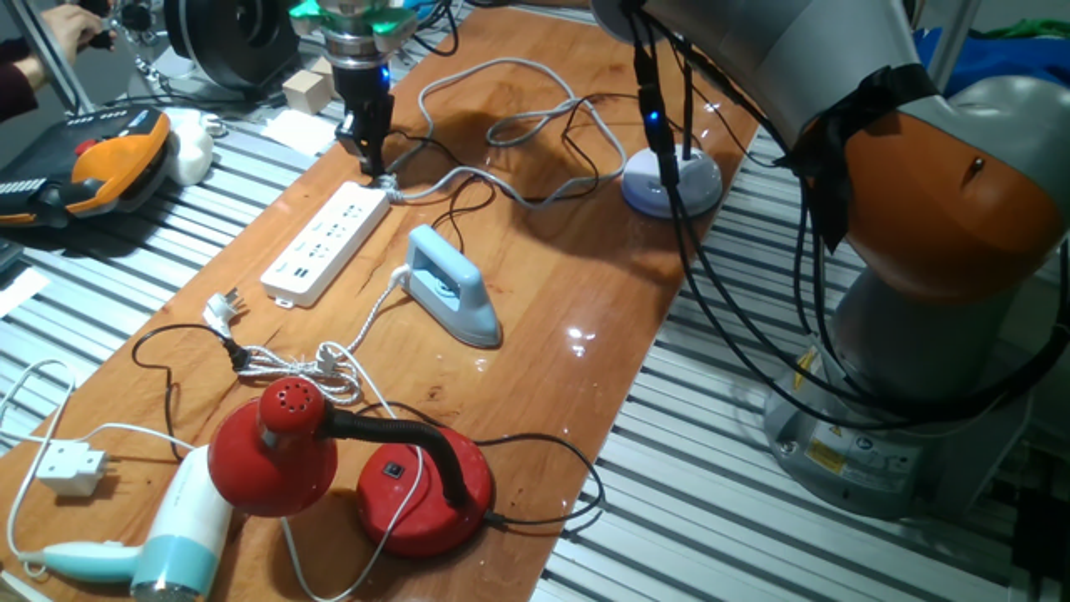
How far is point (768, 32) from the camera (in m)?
0.566
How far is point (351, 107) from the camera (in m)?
1.031
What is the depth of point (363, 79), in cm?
100.4
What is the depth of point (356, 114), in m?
1.032
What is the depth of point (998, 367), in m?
0.651
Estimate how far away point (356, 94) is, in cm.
101.7
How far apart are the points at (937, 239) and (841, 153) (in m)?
0.087
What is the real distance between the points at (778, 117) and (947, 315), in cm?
18.9
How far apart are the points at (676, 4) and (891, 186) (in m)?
0.220
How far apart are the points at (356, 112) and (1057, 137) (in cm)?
79.9
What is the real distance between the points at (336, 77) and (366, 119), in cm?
6.8
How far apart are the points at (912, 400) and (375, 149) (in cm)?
79.3
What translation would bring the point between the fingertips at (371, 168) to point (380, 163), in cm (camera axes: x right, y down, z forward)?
1.1, -0.9, 0.9
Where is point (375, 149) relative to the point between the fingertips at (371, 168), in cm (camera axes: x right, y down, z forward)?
0.6, -2.6, -0.4
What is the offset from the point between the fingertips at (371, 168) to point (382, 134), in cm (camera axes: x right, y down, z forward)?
2.0, -4.4, -2.5
